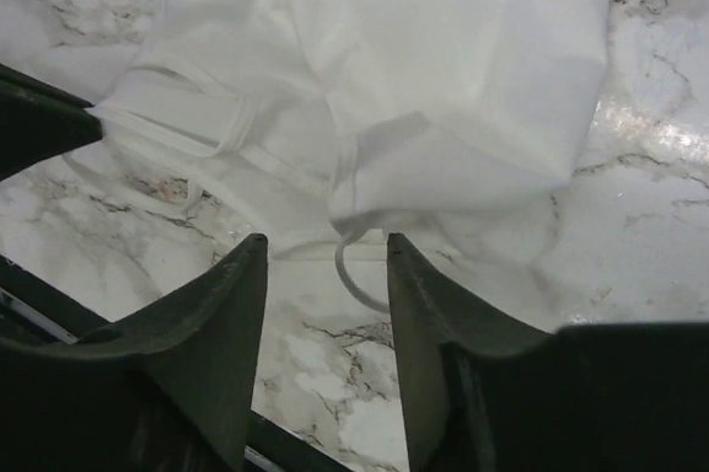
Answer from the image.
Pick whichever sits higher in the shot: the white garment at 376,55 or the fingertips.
the white garment at 376,55
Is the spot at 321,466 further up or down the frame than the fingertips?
down
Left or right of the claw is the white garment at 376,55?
right
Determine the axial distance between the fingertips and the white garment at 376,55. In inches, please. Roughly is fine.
about 4 in
